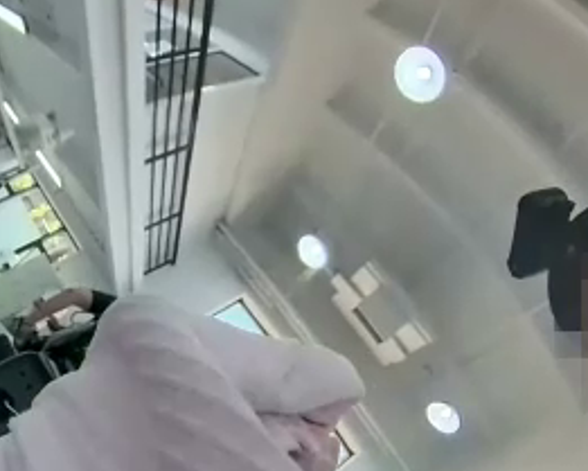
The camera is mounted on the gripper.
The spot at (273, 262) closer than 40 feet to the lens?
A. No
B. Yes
B

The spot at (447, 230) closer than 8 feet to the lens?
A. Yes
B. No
B

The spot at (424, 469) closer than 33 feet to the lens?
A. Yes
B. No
A

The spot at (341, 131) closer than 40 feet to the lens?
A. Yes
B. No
A

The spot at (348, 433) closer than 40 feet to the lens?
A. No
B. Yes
B

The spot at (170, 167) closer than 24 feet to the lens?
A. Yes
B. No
A

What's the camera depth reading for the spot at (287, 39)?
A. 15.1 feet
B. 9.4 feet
A

